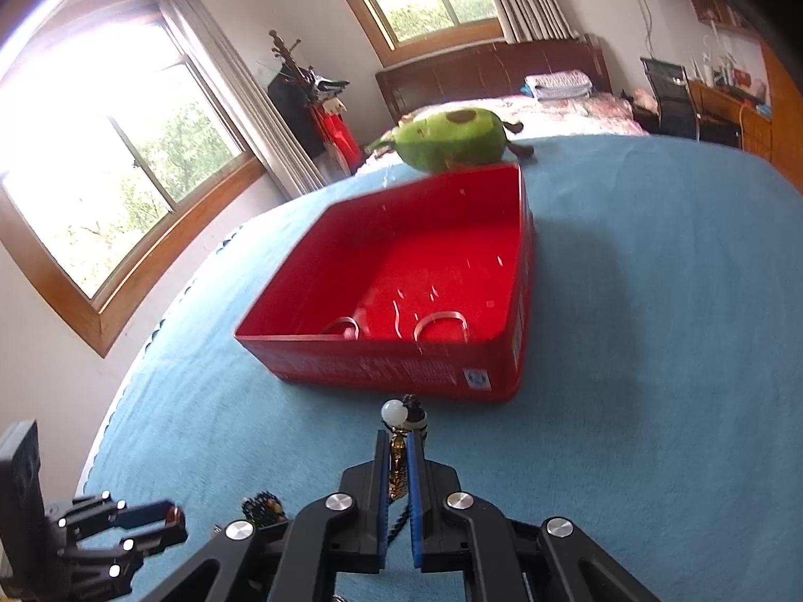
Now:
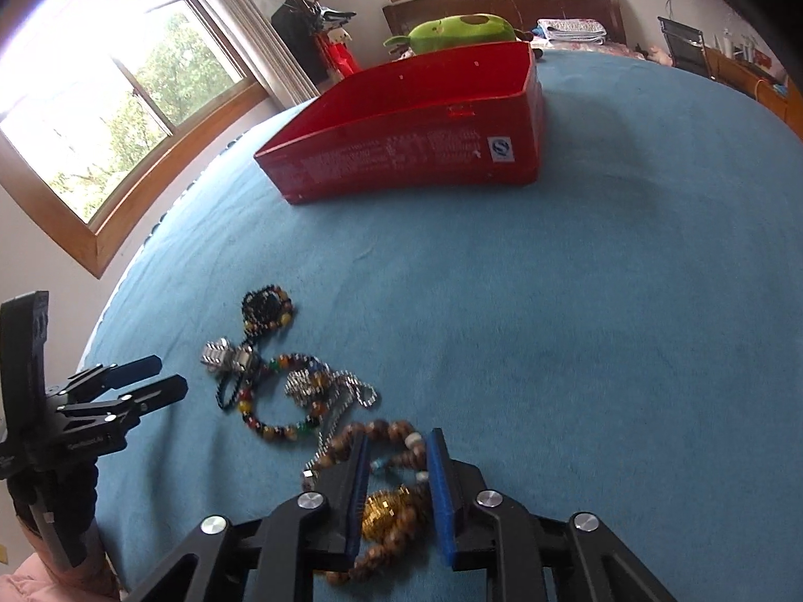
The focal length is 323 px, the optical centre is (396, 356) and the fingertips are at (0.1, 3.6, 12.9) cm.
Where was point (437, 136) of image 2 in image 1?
[411, 365]
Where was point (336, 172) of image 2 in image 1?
[316, 369]
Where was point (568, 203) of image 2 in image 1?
[543, 434]
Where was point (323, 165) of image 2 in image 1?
[302, 363]
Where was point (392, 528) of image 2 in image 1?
out of view
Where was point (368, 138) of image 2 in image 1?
[343, 354]
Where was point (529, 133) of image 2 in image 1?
[508, 362]
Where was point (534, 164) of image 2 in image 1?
[513, 383]
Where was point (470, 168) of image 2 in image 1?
[447, 389]
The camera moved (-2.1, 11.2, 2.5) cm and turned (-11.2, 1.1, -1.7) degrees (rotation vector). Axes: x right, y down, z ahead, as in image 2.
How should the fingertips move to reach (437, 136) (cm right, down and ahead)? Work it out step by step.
In image 1: (411, 365)
Lens distortion: too large to triangulate
Depth ≈ 17.6 cm
Right of the camera ≈ 2.7 cm
Down from the camera ≈ -14.6 cm
Offset = (right, down, depth) − fingertips = (2.7, -14.6, 17.6) − (0.1, 3.6, 12.9) = (2.6, -18.2, 4.7) cm
Between the fingers? no
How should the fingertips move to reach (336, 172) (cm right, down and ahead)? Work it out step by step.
In image 1: (316, 369)
Lens distortion: too large to triangulate
Depth ≈ 23.4 cm
Right of the camera ≈ -5.0 cm
Down from the camera ≈ -15.4 cm
Offset = (right, down, depth) − fingertips = (-5.0, -15.4, 23.4) − (0.1, 3.6, 12.9) = (-5.1, -19.0, 10.5) cm
Between the fingers? no
